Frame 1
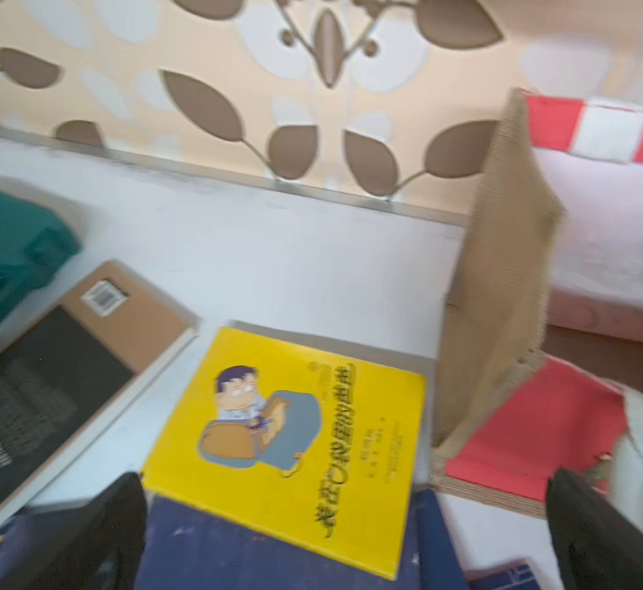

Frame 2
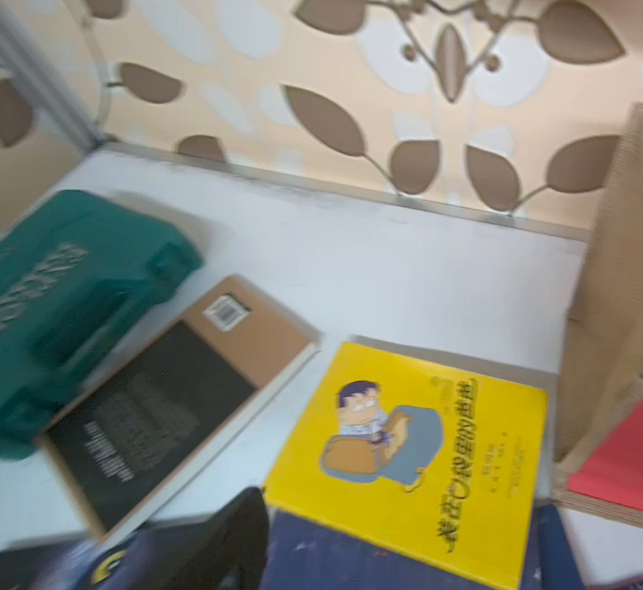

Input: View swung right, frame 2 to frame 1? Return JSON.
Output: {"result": "yes"}
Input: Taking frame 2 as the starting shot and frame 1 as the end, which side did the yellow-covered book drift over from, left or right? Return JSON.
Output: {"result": "right"}
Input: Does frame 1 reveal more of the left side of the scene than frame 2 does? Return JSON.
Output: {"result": "no"}
